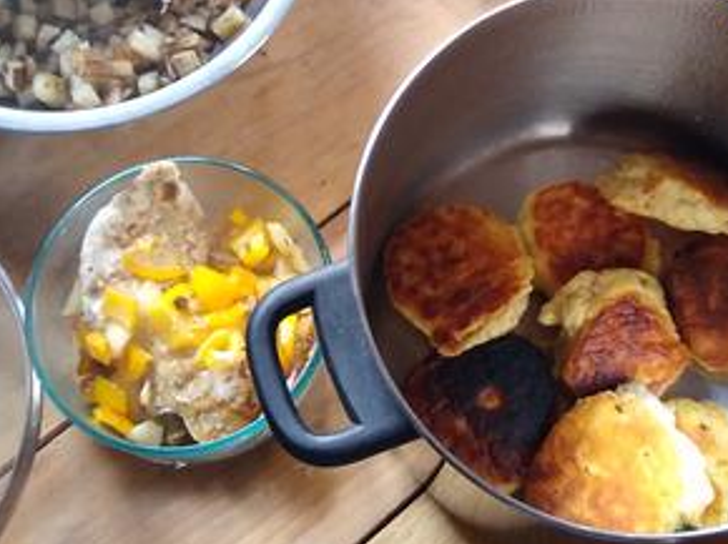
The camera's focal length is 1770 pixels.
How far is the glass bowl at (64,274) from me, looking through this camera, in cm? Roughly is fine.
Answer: 85cm
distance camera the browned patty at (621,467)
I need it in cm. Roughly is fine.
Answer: 76cm
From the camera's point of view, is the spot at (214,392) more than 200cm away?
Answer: No
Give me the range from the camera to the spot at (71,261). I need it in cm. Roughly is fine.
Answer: 85cm
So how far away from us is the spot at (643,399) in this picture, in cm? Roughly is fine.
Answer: 79cm
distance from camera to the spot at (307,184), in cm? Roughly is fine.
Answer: 89cm
